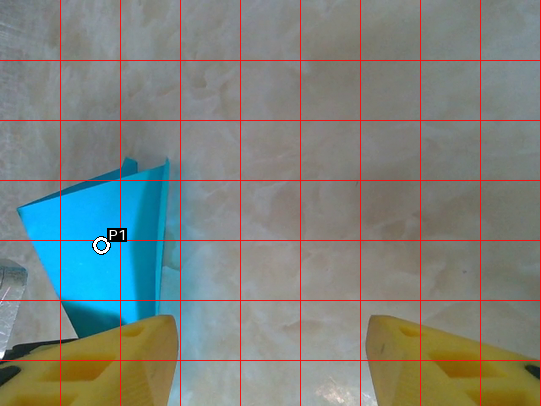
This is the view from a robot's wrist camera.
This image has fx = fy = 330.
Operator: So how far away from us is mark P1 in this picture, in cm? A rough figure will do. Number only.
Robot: 19
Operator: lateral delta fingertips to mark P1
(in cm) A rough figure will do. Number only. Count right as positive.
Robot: -10
